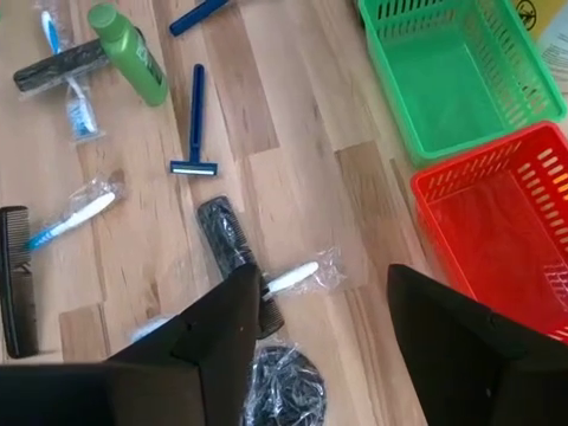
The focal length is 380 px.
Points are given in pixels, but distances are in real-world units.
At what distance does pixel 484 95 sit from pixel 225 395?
0.354m

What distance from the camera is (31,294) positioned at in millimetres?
326

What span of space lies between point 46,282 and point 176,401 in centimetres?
34.7

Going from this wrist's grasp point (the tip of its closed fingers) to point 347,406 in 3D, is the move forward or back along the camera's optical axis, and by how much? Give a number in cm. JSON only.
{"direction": "forward", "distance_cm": 17.7}

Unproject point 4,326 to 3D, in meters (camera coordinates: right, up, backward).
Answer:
(-0.229, -0.093, -0.317)

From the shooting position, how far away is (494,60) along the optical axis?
1.060 feet

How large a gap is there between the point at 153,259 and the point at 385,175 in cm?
21.2

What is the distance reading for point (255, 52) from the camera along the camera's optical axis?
0.377 meters

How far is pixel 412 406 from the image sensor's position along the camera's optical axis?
281 mm

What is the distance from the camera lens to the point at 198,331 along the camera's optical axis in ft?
0.221

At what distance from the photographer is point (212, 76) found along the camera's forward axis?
0.374 m

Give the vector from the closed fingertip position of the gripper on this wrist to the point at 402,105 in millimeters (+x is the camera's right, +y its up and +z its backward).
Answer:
(75, 98, -173)

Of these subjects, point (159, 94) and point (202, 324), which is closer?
point (202, 324)

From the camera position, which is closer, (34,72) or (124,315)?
(124,315)

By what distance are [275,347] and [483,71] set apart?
0.299 m

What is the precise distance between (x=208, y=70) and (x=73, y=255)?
212 millimetres

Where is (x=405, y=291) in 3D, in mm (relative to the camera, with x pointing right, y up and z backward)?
(29, -19, -91)

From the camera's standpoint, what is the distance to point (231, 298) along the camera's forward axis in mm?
82

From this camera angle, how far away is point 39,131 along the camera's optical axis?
377mm

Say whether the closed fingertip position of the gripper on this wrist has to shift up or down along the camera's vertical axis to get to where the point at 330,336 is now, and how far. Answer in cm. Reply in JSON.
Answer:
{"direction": "down", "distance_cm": 7.9}

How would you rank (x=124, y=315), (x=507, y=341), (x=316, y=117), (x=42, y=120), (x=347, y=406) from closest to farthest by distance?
(x=507, y=341)
(x=347, y=406)
(x=124, y=315)
(x=316, y=117)
(x=42, y=120)

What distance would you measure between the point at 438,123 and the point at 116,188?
29.2 centimetres

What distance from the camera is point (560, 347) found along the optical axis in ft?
0.200

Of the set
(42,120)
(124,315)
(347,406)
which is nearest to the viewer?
(347,406)

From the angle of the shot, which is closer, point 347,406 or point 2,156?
point 347,406

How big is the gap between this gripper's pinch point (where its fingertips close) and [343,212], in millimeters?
221

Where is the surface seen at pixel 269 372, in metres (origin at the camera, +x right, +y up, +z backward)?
(-0.011, -0.118, -0.284)
